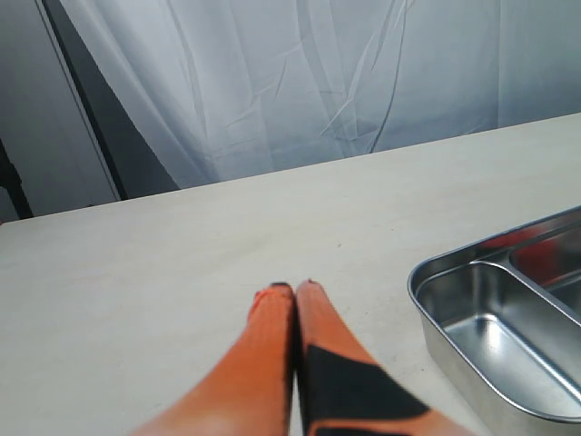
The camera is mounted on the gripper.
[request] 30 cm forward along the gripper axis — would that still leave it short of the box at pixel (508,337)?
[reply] no
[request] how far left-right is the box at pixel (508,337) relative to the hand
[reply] Best guess: 6.5 in right.
